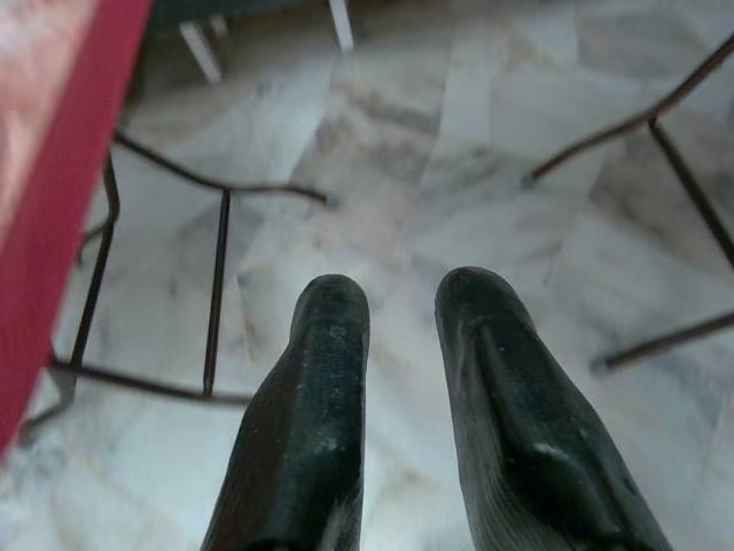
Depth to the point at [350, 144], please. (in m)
Somewhere near 1.164 m.

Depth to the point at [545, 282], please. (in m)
Somewhere near 0.865 m.

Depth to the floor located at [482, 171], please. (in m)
Somewhere near 1.029 m.

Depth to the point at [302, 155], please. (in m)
Somewhere near 1.175 m.

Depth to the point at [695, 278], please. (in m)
Somewhere near 0.826 m.

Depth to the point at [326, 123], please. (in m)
Somewhere near 1.225 m.

